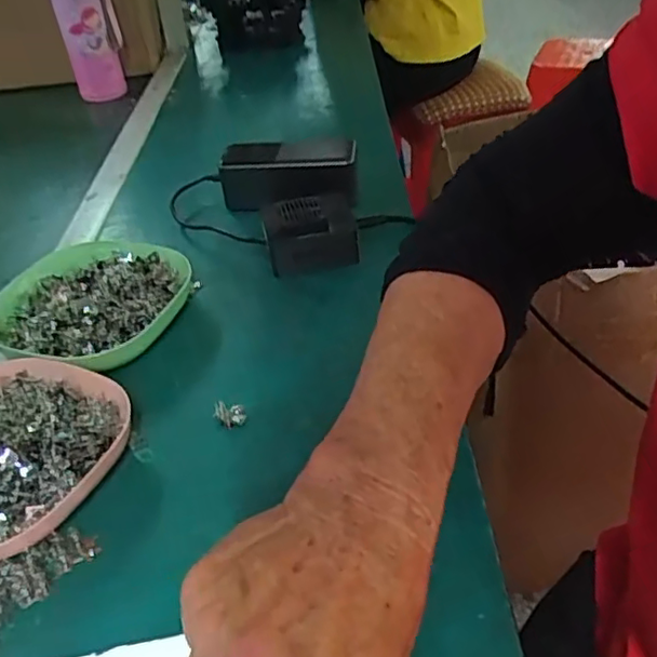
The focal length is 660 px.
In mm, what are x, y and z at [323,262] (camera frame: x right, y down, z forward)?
(-4, -56, 559)

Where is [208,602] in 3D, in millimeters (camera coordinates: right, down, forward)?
(-40, 91, 220)

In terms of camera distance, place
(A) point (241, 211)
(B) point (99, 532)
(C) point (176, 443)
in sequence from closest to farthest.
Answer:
(B) point (99, 532), (C) point (176, 443), (A) point (241, 211)

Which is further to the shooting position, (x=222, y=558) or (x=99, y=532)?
(x=99, y=532)

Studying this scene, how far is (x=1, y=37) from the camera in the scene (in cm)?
90.6

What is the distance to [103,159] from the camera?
0.777 meters

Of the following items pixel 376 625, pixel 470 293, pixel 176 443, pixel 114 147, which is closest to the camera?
pixel 376 625

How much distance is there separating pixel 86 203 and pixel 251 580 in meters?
0.545

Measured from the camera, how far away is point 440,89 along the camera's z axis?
144.1 cm

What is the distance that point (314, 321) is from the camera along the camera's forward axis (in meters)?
0.520

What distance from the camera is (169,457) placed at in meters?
0.411

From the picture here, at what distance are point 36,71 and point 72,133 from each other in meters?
0.197

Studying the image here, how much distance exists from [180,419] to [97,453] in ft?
0.194

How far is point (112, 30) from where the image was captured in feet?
2.979

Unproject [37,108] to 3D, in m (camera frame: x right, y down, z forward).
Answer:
(-0.424, -0.320, 0.959)

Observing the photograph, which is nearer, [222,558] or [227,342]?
[222,558]

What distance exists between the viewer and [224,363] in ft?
1.566

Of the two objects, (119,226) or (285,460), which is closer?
(285,460)

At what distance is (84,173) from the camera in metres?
0.761

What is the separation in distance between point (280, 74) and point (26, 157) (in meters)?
0.374

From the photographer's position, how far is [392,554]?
0.759 ft

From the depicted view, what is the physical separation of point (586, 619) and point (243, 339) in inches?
11.69

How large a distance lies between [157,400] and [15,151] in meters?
0.551
